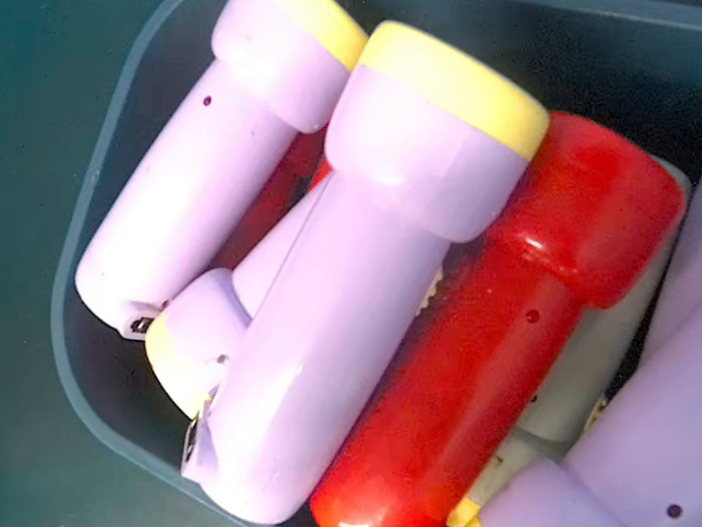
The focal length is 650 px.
**Compute the depth of the spot at pixel [62, 108] in camera coordinates. Round it. Answer in a sentence.**
From the lens, the spot at pixel [62, 108] is about 33 centimeters away.

**Calculate the distance from the spot at pixel [423, 467] to the spot at pixel [102, 451]. Round it. Answer in a sentence.**
The spot at pixel [423, 467] and the spot at pixel [102, 451] sit about 18 centimeters from each other.

**Which has the lower depth value, the spot at pixel [423, 467] or the spot at pixel [128, 228]? Answer in a sentence.**
The spot at pixel [423, 467] and the spot at pixel [128, 228] differ in depth, and the closer of them is the spot at pixel [423, 467].

**Roughly how far is the spot at pixel [62, 108] from the spot at pixel [128, 228] in the actual scene? Round it. Answer in a sentence.**
Measured point to point, the spot at pixel [62, 108] and the spot at pixel [128, 228] are 15 centimeters apart.

**I'd like to know the distance between the spot at pixel [409, 265] and the spot at pixel [429, 457]. Round it. Answer in a sentence.**
From the spot at pixel [409, 265] to the spot at pixel [429, 457] it is 5 centimeters.

**In terms of distance from the camera, by what margin does the spot at pixel [102, 451] exceed the spot at pixel [429, 457]? Round it. Answer in a sentence.**
The spot at pixel [102, 451] is more remote from the camera than the spot at pixel [429, 457] by 11 centimeters.

**I need to know if the spot at pixel [609, 512] is closer than 9 centimeters to the camera. Write 1 for yes and 0 for no.**
0

